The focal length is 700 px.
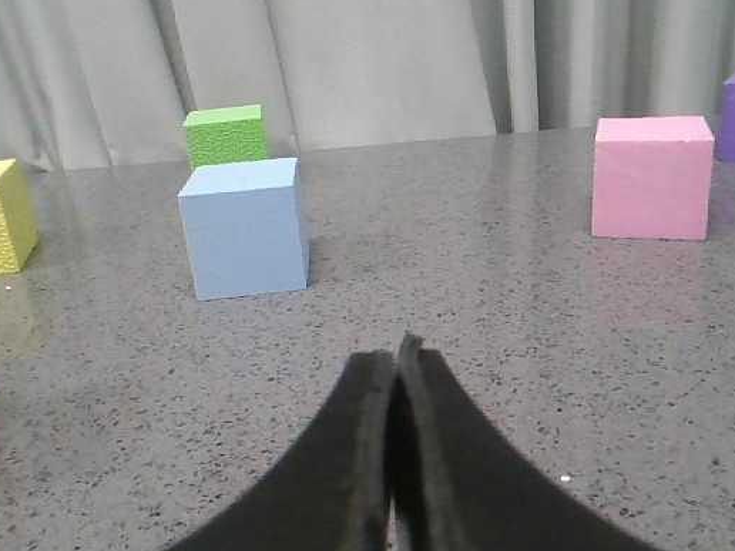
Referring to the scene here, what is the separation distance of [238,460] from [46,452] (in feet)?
0.26

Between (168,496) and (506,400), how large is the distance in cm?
12.8

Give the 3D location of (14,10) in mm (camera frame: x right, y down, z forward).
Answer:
(-325, -245, 650)

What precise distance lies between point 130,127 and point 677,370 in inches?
22.07

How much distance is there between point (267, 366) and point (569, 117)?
495mm

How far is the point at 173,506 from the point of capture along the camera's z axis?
24.3cm

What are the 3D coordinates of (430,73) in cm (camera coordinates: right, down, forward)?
(6.1, -19.4, 65.9)

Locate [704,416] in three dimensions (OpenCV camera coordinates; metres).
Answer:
(0.123, 0.051, 0.256)

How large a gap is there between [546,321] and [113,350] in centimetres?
20.9

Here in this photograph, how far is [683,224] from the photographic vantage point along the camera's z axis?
395mm

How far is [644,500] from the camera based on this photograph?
222mm

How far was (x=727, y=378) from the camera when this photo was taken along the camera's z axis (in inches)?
10.83

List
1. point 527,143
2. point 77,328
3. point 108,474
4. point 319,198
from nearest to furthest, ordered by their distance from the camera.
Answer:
point 108,474 < point 77,328 < point 319,198 < point 527,143

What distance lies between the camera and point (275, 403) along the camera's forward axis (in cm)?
29.1

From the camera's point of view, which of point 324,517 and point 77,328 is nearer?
point 324,517

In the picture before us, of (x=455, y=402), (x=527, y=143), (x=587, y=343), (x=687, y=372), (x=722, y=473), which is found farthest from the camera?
(x=527, y=143)

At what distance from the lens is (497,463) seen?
81 millimetres

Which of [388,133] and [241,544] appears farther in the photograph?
[388,133]

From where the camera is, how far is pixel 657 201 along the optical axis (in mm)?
394

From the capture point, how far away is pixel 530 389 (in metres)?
0.28

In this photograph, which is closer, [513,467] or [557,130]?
[513,467]

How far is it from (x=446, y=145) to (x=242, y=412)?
42.2cm

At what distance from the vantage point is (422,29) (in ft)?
2.11
